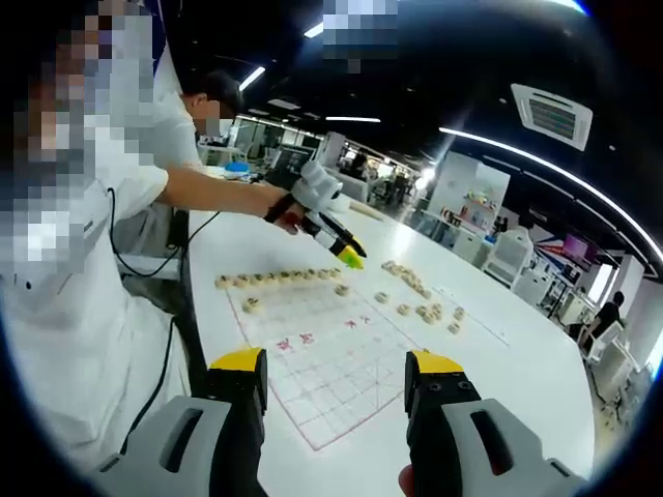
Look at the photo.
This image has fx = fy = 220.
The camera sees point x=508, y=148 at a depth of 265.5 centimeters.
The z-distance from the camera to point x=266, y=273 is 39.6 centimeters.
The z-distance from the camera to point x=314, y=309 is 35.8 centimeters.
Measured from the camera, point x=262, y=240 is 53.6 centimeters away.
